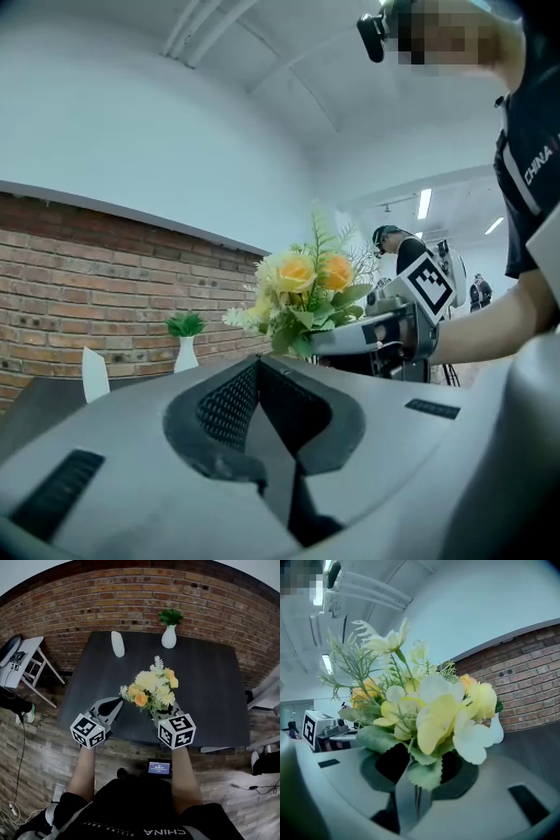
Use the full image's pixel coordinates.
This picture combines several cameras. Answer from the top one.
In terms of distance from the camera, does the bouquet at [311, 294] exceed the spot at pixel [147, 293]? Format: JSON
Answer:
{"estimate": false}
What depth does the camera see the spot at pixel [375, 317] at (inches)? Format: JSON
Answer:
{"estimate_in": 6.2}
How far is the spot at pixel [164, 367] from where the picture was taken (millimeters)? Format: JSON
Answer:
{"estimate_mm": 594}
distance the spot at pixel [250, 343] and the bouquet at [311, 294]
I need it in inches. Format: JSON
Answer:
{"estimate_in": 38.7}
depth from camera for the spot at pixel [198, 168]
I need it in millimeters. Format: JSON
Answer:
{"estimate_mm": 681}
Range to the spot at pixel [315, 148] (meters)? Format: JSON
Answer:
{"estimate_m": 1.886}
